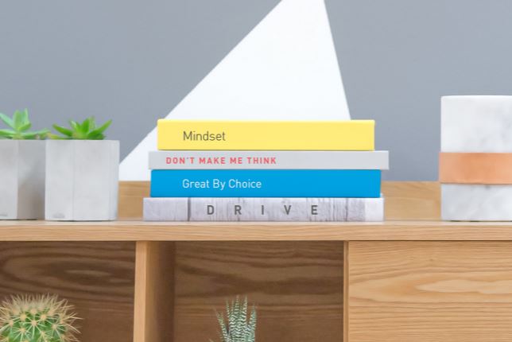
In this image, the depth of the white concrete pot @ (x=82, y=180) is roughly 43.1 inches.
The distance from the camera to the yellow book cover is 43.5 inches.
From where the picture was taken, the blue book @ (x=265, y=184) is about 43.3 inches away.
Comparing the spot at (x=431, y=239) with the spot at (x=38, y=271), the nearer to the camera is the spot at (x=431, y=239).
Measured point to point, the gray hardcover book @ (x=269, y=160) and the spot at (x=38, y=271) are 12.2 inches apart.
